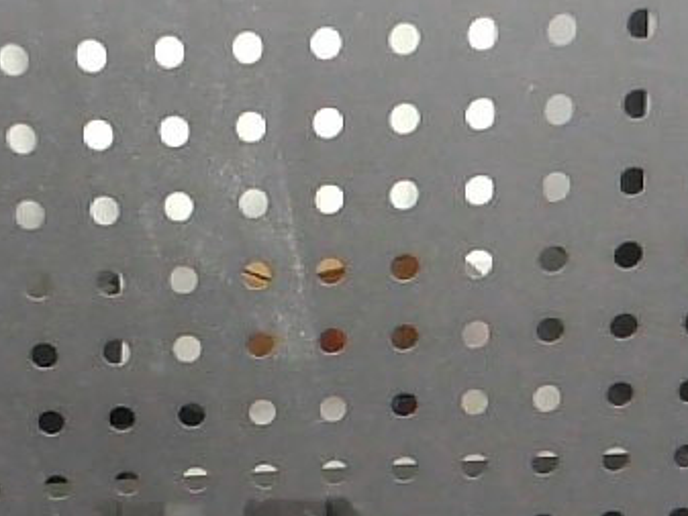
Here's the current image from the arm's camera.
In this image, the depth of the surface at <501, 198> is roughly 221 millimeters.
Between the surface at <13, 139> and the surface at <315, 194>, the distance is 64 millimeters.
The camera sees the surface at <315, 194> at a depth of 216 millimeters.
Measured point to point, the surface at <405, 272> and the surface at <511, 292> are 24 millimeters apart.
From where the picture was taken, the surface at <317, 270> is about 219 millimeters away.
